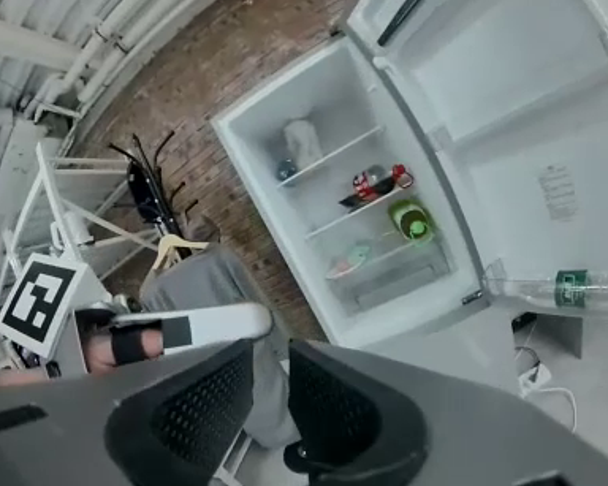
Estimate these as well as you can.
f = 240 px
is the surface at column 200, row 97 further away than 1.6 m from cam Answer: no
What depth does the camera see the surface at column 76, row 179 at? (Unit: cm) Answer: 95.5 cm
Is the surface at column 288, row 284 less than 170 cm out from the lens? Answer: yes
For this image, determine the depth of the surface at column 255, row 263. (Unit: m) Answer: 1.335 m
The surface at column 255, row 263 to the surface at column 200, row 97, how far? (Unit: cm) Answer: 104.7 cm
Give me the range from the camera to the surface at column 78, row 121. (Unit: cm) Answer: 119.6 cm
